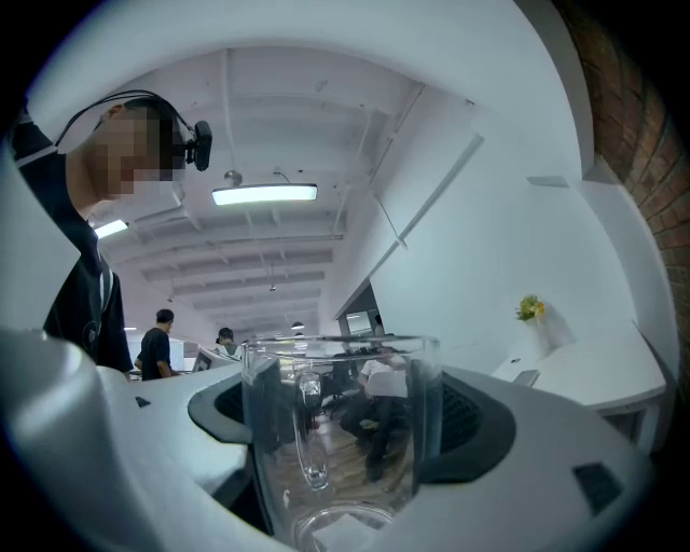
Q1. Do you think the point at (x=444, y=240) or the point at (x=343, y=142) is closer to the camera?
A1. The point at (x=444, y=240).

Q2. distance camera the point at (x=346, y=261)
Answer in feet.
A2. Roughly 10.7ft.

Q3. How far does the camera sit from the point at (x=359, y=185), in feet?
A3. Roughly 6.7ft.

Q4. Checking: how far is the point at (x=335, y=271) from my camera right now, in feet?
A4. Roughly 13.2ft.

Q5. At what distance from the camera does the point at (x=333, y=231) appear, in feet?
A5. Roughly 9.7ft.

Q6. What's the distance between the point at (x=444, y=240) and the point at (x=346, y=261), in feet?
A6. Roughly 7.3ft.

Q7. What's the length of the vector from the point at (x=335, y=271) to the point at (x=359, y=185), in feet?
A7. Roughly 7.6ft.

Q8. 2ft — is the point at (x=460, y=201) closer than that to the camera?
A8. No.

